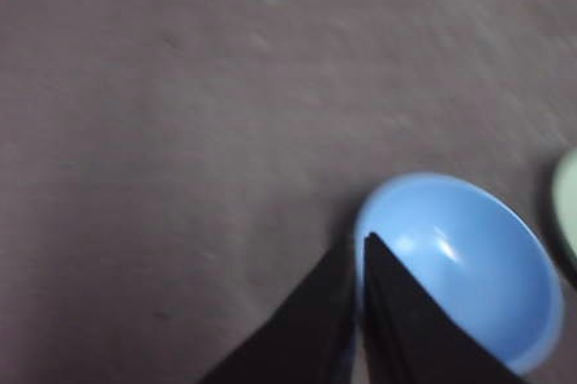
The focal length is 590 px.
how far to the blue bowl at pixel (468,272) from gripper tips in each direction
(Unit: centimetres) Round it. Format: JSON Use signs: + is right and down and forward. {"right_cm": 7, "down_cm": 18, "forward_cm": 24}
